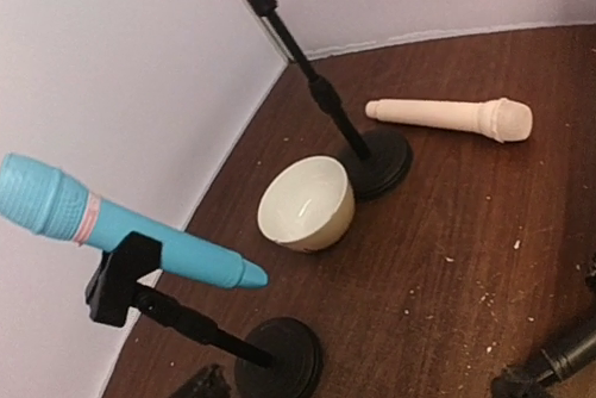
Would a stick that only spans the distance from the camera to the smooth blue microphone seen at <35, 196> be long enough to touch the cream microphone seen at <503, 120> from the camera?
no
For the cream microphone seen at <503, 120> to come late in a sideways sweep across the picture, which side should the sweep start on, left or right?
left
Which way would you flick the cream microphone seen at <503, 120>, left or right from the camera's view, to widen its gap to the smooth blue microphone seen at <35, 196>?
right
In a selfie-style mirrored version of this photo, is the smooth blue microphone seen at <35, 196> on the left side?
no
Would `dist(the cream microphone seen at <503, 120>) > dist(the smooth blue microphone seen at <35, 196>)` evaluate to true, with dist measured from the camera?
yes
